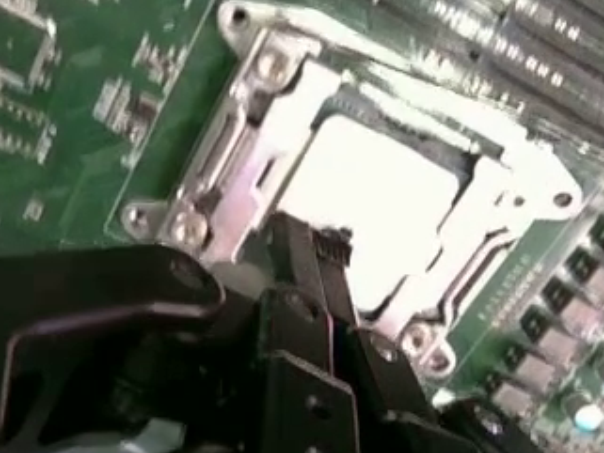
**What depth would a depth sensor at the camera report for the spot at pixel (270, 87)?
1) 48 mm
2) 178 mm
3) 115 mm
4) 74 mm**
2

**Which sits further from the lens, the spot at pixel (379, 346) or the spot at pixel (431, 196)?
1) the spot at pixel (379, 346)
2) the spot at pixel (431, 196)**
2

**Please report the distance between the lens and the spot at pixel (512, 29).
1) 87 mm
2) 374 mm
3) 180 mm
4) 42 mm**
3

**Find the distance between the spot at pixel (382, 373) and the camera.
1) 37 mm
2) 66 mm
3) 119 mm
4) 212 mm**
3

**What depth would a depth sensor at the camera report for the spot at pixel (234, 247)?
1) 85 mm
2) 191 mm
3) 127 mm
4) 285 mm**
2

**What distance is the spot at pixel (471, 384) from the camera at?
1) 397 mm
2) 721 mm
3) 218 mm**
3

